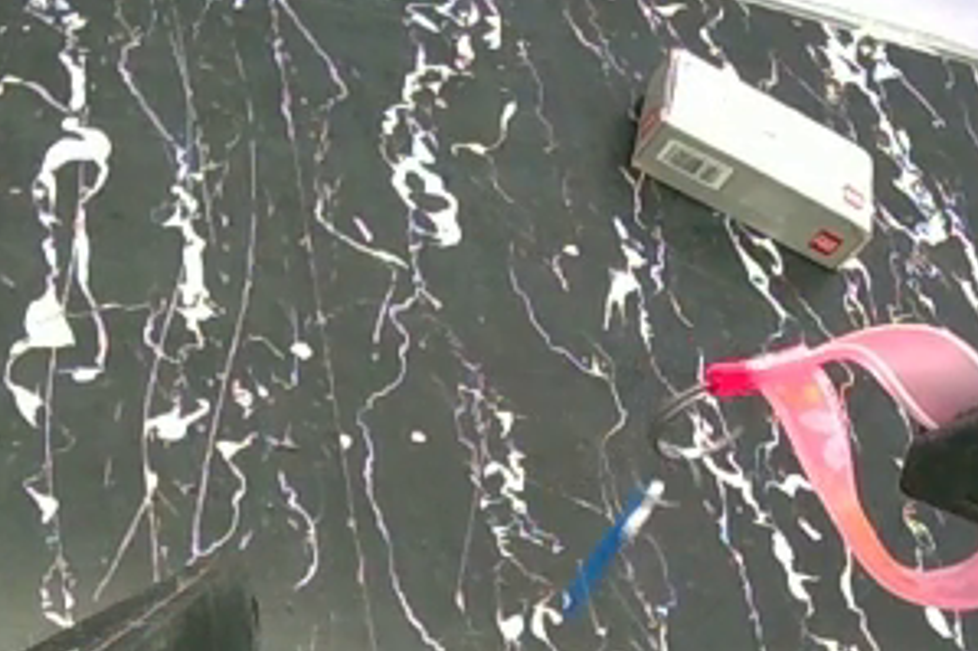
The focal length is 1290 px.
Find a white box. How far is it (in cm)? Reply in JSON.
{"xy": [727, 145], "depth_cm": 56.7}
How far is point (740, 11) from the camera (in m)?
0.70
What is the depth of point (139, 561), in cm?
36.9
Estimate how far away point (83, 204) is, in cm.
42.1
